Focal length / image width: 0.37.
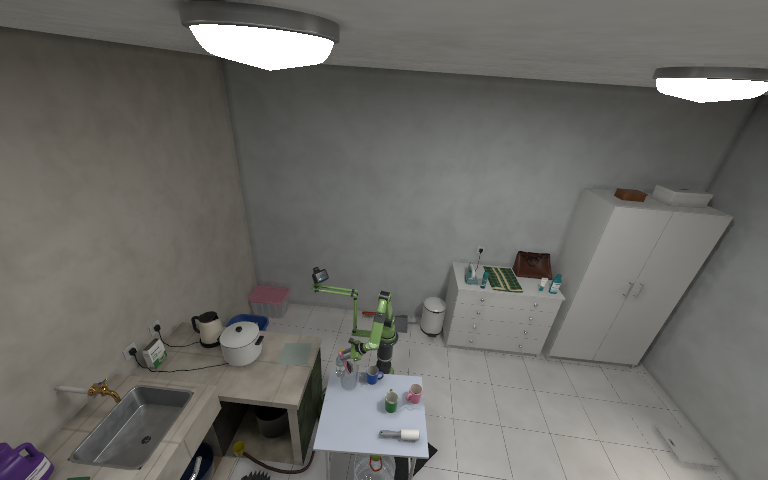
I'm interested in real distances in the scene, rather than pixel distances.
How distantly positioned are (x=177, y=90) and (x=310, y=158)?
1106 mm

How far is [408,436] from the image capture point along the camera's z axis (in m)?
1.656

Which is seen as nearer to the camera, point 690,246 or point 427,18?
point 427,18

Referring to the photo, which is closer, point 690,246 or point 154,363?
point 154,363

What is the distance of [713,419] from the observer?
2494 millimetres

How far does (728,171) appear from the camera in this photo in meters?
2.558

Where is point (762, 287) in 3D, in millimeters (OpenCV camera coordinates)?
(2817, 354, 2248)

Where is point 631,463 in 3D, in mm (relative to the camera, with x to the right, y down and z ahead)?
(1926, 1739, 2350)

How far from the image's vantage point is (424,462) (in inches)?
88.74

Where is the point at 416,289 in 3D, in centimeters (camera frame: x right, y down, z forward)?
(37.6, 57.2, 349.3)

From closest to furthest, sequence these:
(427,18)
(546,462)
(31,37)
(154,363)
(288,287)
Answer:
(427,18) < (31,37) < (154,363) < (546,462) < (288,287)

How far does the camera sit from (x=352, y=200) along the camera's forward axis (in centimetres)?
305.2

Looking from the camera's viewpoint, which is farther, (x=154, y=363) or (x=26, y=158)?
(x=154, y=363)

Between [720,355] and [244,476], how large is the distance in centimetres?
382.4

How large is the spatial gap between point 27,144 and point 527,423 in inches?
143.10

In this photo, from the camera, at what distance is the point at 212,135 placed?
8.359 ft

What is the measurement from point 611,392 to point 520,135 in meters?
2.594

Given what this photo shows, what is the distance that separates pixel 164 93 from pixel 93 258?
3.750 ft

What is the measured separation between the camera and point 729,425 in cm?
237.6

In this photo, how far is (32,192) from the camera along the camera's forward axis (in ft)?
4.399

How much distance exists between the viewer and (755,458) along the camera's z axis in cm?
219.4

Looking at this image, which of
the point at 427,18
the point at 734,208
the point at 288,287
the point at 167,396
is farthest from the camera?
the point at 288,287

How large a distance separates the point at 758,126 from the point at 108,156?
4.538 m
